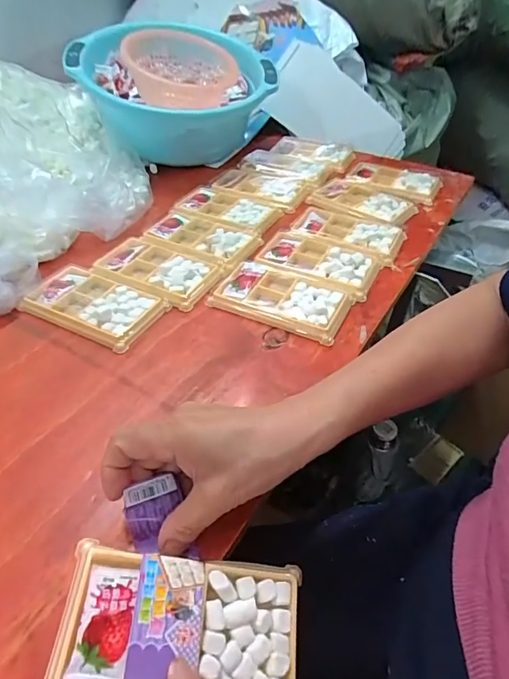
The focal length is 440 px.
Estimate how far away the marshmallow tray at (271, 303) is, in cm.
46.3
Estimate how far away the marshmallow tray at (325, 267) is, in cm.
51.0
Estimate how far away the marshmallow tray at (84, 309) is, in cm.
45.0
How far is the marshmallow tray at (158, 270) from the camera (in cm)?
48.8
